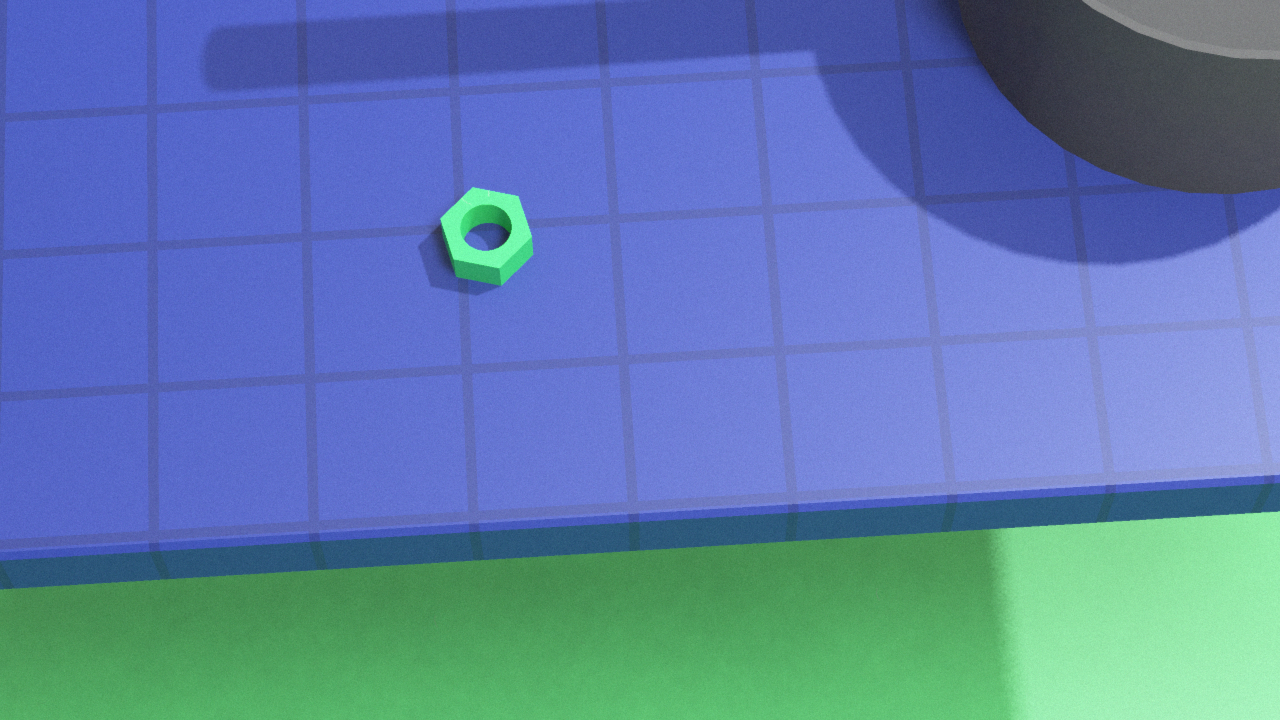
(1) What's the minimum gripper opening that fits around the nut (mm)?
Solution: 26 mm
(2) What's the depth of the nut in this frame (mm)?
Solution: 1043 mm
